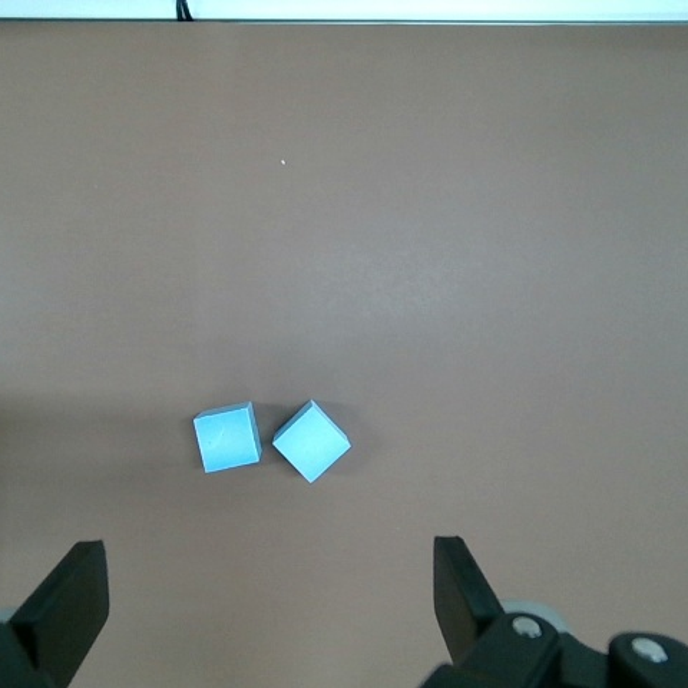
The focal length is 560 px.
### Looking at the picture, what's the actual width of the blue block @ (308, 440)?
[1] 13.0 centimeters
[2] 6.4 centimeters
2

